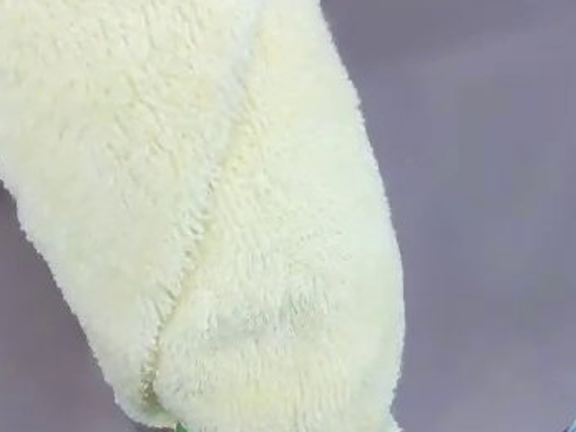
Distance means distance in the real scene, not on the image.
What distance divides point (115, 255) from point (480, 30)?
20.2cm

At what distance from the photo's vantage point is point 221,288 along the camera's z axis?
96mm

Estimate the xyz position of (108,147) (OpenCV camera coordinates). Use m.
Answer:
(-0.027, -0.011, 0.090)

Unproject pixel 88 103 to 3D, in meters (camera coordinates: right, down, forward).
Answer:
(-0.030, -0.017, 0.088)

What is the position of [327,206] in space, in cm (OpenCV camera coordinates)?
(0.7, -0.2, 10.0)

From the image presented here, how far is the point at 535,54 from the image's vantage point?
0.260m

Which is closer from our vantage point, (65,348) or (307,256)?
(307,256)

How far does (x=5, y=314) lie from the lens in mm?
161

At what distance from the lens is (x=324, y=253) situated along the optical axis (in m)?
0.100

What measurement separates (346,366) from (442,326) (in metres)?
0.155

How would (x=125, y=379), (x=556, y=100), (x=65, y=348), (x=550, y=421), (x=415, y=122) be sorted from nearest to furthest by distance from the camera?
(x=125, y=379), (x=65, y=348), (x=415, y=122), (x=556, y=100), (x=550, y=421)

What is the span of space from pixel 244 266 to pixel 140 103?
3.0 cm

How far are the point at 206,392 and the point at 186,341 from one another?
1.0 centimetres

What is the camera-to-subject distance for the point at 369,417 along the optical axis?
0.352 feet

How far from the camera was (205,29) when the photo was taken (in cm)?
8.9

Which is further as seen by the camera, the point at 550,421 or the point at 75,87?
the point at 550,421

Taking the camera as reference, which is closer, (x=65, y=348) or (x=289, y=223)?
(x=289, y=223)

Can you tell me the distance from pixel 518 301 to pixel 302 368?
0.203m

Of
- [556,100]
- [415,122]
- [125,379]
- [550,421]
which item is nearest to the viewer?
[125,379]

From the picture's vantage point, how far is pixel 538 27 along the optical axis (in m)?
0.260

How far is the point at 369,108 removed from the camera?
216 millimetres

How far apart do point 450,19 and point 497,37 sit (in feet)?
0.096

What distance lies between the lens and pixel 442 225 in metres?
0.241
